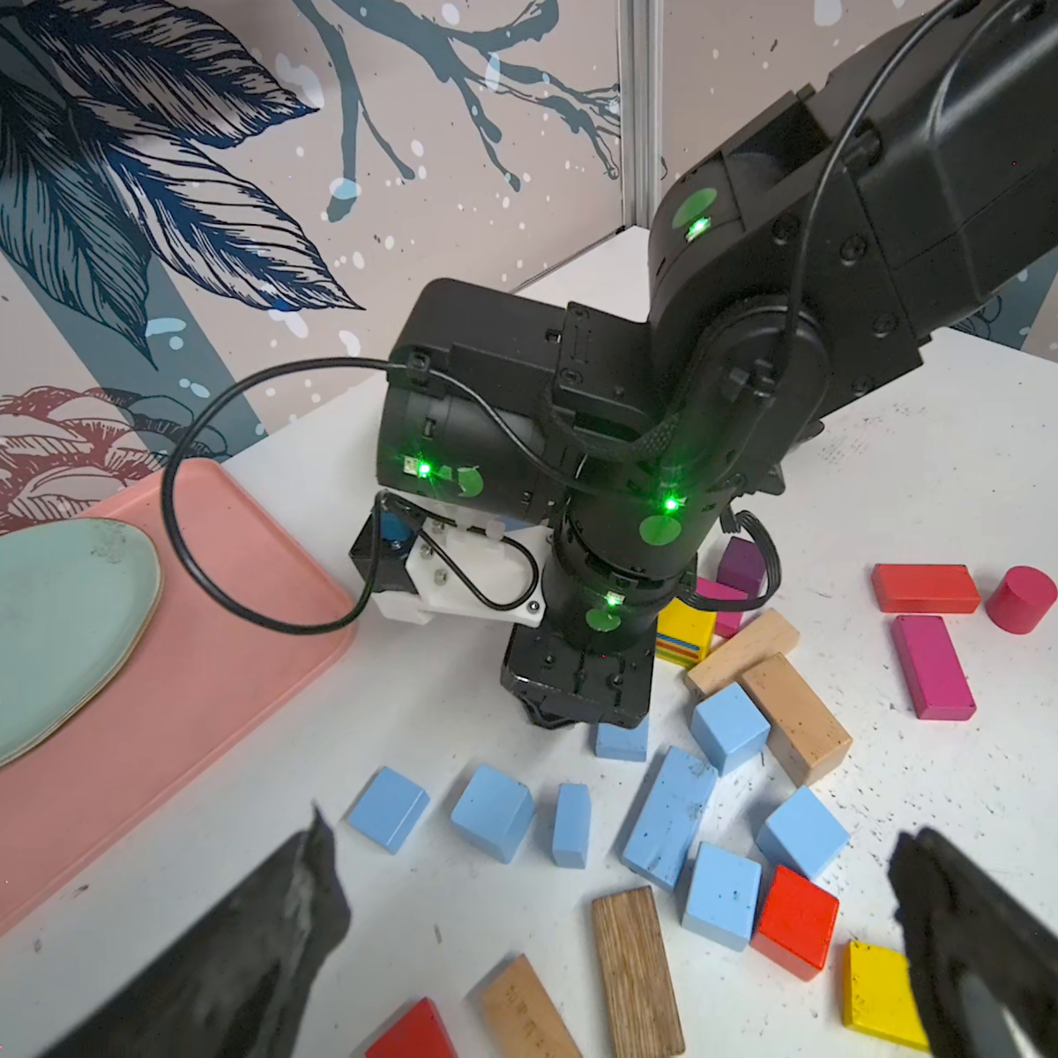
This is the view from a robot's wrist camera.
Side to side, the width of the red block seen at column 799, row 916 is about 0.030 m.
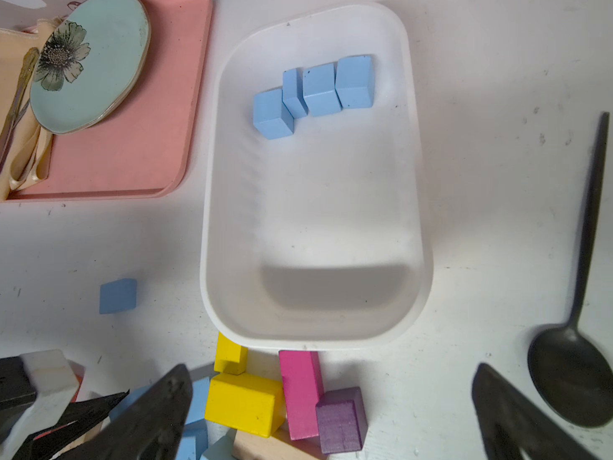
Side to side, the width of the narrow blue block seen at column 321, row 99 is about 0.029 m.
